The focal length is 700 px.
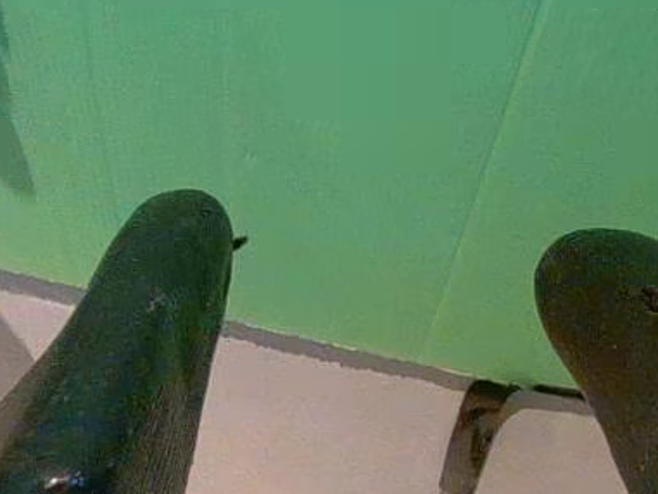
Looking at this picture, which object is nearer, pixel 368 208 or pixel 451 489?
pixel 368 208

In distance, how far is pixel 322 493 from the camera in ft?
1.294

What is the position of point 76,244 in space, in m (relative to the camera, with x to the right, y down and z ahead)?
(-0.094, -0.001, 0.261)

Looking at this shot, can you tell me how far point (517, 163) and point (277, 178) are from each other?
0.072 m

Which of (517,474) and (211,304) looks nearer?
(211,304)

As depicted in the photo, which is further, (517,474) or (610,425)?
(517,474)

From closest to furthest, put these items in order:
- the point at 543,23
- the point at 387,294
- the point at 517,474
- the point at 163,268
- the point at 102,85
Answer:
1. the point at 163,268
2. the point at 543,23
3. the point at 102,85
4. the point at 387,294
5. the point at 517,474

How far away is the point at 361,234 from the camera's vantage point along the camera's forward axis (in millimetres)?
225

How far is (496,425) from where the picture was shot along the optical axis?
0.298 metres

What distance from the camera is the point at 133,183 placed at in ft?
0.754

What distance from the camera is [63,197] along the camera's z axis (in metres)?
0.243

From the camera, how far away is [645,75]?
16.4cm

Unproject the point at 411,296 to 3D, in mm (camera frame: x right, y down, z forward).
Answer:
(28, 17, 244)

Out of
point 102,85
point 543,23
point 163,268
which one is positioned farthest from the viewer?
point 102,85

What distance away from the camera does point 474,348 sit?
0.849 ft

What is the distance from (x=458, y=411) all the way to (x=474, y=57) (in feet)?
0.570

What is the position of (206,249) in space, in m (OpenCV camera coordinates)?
(-0.015, 0.000, 0.087)

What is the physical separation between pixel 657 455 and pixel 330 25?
12.9 cm

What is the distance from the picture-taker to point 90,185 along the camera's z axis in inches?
9.23

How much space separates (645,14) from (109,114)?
15.0 centimetres

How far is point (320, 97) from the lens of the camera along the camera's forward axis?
189 millimetres

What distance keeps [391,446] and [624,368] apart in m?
0.267

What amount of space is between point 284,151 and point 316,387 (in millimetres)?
135
